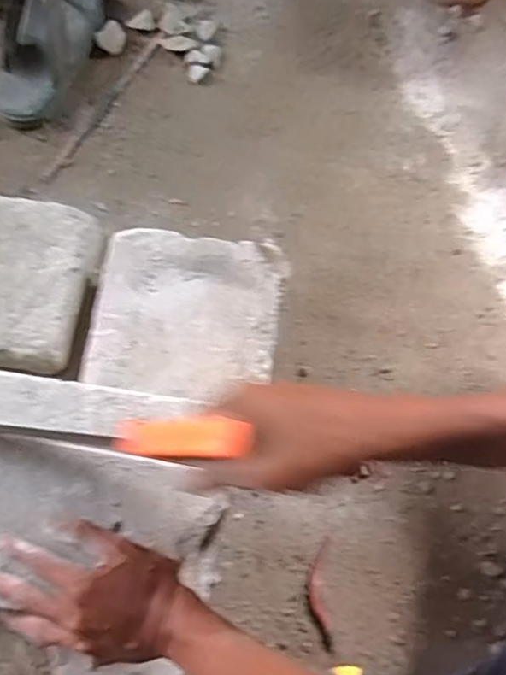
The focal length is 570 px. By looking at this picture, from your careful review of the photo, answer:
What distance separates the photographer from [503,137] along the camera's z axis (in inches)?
33.63

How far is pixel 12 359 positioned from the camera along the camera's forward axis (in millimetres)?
648

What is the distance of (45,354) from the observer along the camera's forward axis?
0.636m

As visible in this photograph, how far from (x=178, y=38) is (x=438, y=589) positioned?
2.750 feet

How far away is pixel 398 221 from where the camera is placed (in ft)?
2.635

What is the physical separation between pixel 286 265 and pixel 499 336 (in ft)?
0.998

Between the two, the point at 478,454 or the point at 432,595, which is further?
the point at 432,595

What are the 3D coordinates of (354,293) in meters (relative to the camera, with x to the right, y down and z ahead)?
(0.134, -0.058, 0.763)

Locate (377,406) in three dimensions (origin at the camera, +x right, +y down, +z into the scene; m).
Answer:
(0.072, 0.040, 0.332)

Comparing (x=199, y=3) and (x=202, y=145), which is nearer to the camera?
(x=202, y=145)

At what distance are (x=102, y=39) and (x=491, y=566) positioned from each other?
0.888 meters

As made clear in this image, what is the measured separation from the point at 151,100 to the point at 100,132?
89 millimetres

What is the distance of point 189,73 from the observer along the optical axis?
85.9 centimetres

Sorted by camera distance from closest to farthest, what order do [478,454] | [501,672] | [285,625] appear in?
[478,454] → [501,672] → [285,625]

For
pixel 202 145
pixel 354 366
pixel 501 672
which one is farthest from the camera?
pixel 202 145

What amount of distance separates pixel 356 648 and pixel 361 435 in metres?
0.403

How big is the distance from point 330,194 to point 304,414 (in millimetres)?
538

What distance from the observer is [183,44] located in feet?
2.879

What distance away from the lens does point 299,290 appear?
0.752 metres

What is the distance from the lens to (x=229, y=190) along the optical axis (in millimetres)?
800

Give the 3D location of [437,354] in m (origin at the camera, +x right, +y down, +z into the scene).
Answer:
(0.236, 0.022, 0.737)

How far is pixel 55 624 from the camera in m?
0.439

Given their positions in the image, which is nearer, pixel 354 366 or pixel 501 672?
pixel 501 672
